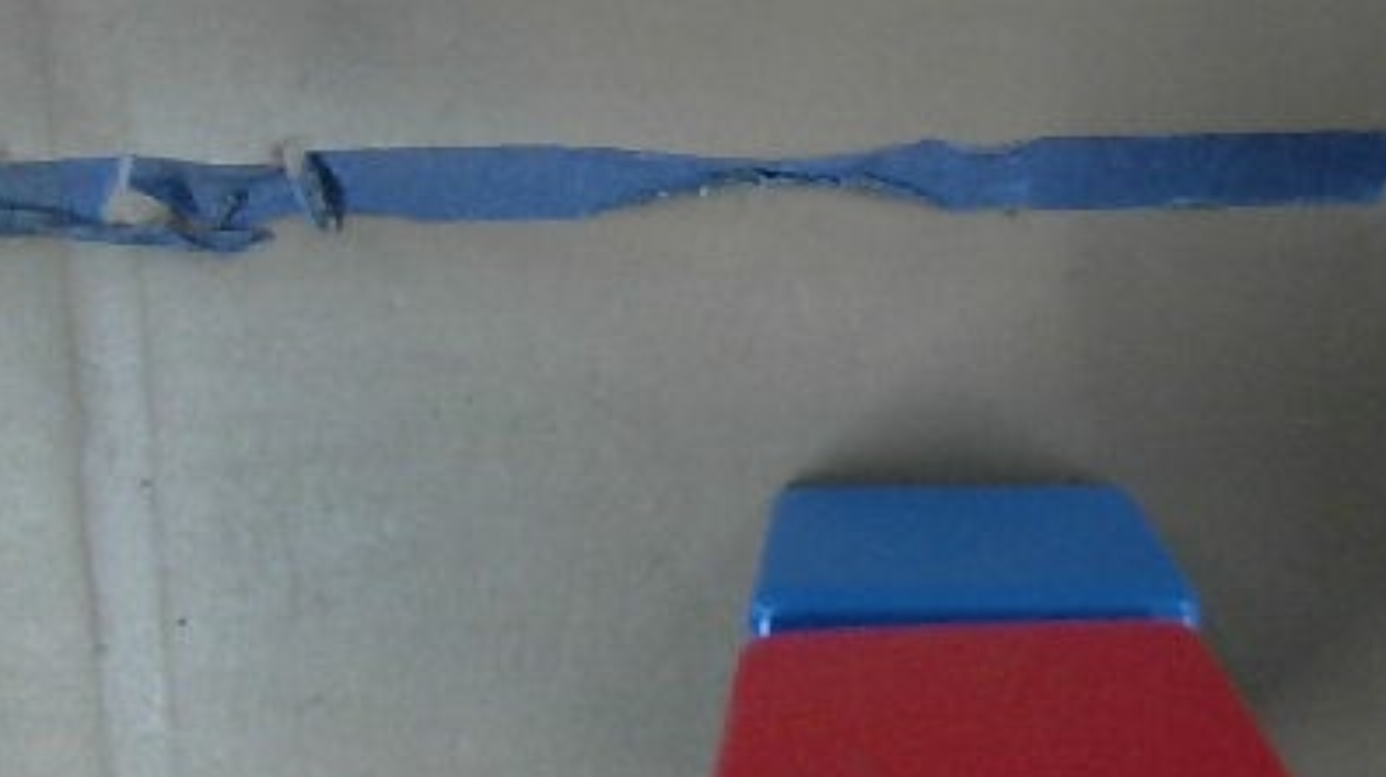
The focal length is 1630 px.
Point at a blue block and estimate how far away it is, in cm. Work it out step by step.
Pixel: (852, 554)
Endpoints: (759, 562), (1162, 552)
Size in pixels = √((1162 - 759)² + (562 - 552)²) = 403 px
Actual size ≈ 4.8 cm
Depth = focal length · actual size / size in pixels = 1630 · 4.8 / 403 = 19.4 cm
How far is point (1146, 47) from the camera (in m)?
0.216
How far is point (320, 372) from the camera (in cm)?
22.4
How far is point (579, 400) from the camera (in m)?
0.224
